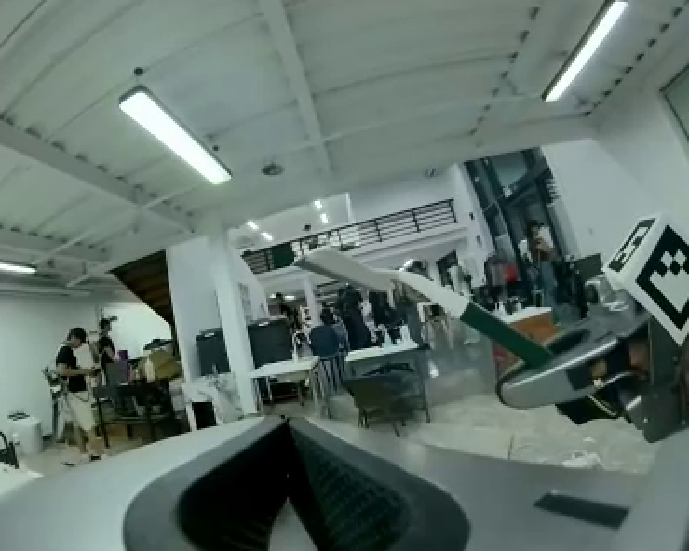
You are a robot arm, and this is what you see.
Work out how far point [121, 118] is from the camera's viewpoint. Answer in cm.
Around 150.6 centimeters
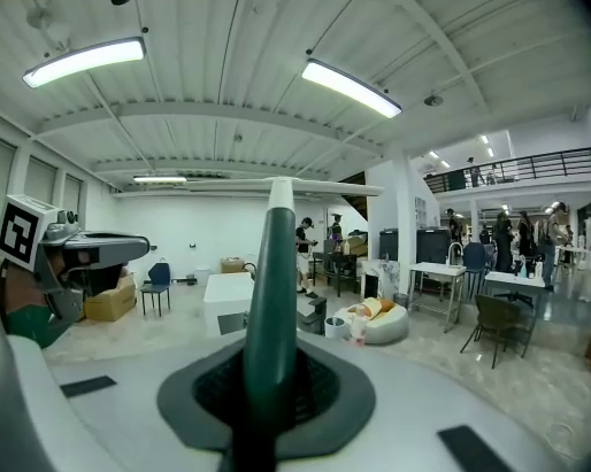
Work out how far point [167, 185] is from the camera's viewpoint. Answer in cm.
Around 395.0 centimeters
